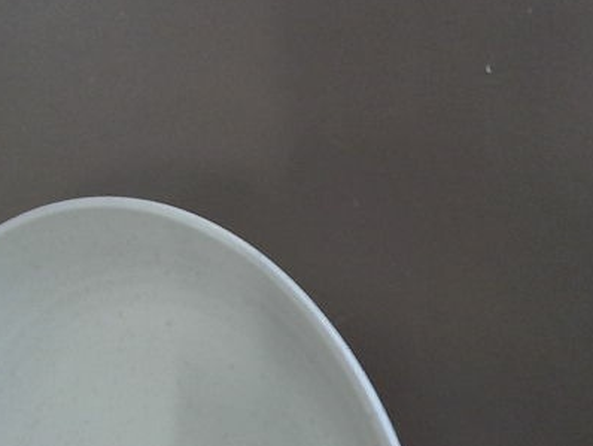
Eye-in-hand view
1. Please report the distance between the lens and the point at (572,290).
17.6cm.
2. How far does the camera sit from the point at (167,270)?
21.1cm.
3. How far is the point at (410,118) to the point at (167,270)?
8.6cm.
4. Let me know the depth of the point at (340,172).
21.3cm.
